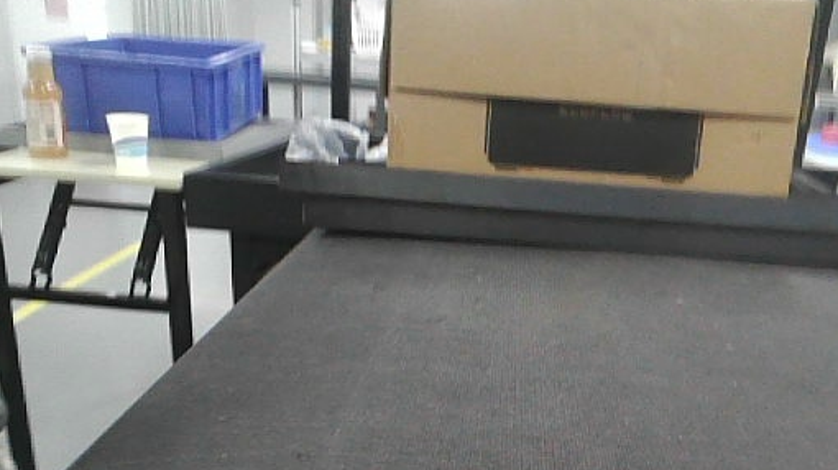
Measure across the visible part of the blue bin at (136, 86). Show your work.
Real size ≈ 40.2 cm
Endpoints: (57, 82), (263, 93)
Apparent size = √((263 - 57)² + (93 - 82)²) = 206 px
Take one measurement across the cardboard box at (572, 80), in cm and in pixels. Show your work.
Real size ≈ 48.6 cm
Endpoints: (383, 66), (806, 98)
Apparent size = √((806 - 383)² + (98 - 66)²) = 424 px
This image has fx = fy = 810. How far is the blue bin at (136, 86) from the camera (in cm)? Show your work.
Distance from the camera = focal length × real size / apparent size = 810 × 40.2 / 206 = 158.1 cm
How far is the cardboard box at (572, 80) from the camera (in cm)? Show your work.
Distance from the camera = focal length × real size / apparent size = 810 × 48.6 / 424 = 92.8 cm
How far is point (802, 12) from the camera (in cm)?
92.2
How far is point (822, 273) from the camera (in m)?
0.87
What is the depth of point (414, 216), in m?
0.91
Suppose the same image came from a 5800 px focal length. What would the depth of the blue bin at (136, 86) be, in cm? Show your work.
Distance from the camera = focal length × real size / apparent size = 5800 × 40.2 / 206 = 1131.8 cm
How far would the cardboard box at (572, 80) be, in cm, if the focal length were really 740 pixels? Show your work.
Distance from the camera = focal length × real size / apparent size = 740 × 48.6 / 424 = 84.8 cm
